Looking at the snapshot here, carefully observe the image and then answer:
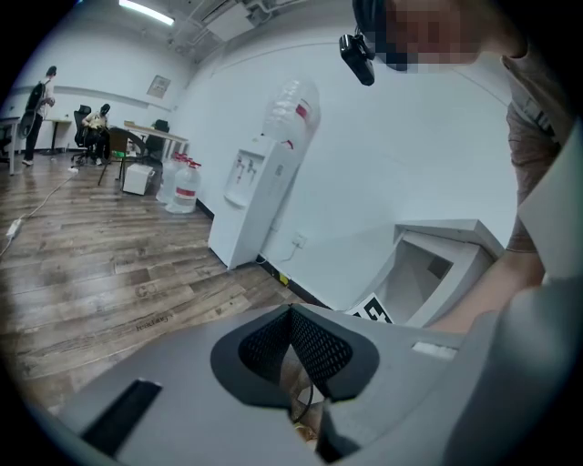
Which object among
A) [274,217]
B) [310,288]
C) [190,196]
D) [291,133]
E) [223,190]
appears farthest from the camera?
[190,196]

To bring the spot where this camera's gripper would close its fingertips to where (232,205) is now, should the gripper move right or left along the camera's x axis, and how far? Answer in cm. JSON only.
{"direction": "left", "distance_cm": 35.6}

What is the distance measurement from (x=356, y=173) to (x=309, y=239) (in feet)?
1.680

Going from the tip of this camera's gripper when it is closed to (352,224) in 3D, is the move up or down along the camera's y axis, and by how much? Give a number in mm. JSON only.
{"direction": "up", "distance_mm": 99}

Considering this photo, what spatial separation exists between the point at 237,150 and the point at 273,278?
48.43 inches

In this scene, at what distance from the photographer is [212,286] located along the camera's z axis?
2.352ft

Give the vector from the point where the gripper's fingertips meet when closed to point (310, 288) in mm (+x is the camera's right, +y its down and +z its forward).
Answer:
(139, 353, 821)

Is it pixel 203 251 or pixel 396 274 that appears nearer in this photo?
pixel 396 274

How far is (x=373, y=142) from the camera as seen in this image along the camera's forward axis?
25.94 inches

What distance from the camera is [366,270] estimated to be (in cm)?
74.8

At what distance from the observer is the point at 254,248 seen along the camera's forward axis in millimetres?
1017

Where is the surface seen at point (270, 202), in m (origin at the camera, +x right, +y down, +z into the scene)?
(-0.125, -0.192, 0.874)

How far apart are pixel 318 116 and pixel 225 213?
0.934m

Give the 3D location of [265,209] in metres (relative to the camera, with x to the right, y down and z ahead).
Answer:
(-0.155, -0.144, 0.877)

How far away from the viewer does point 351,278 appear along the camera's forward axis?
2.605 ft

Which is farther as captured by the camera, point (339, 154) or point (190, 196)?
point (190, 196)

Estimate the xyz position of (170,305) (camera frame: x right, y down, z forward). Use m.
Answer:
(-0.559, 0.347, 0.482)

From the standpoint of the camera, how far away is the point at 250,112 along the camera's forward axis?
3.514ft

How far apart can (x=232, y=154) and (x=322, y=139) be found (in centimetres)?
90.0

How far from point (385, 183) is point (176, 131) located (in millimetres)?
3953

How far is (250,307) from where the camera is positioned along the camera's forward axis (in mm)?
714

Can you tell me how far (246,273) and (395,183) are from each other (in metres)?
1.120

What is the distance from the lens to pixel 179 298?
54.3 centimetres

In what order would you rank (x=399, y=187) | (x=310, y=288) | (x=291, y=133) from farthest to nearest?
(x=310, y=288) > (x=291, y=133) > (x=399, y=187)

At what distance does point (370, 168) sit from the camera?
2.269 feet

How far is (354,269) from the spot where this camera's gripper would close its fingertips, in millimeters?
798
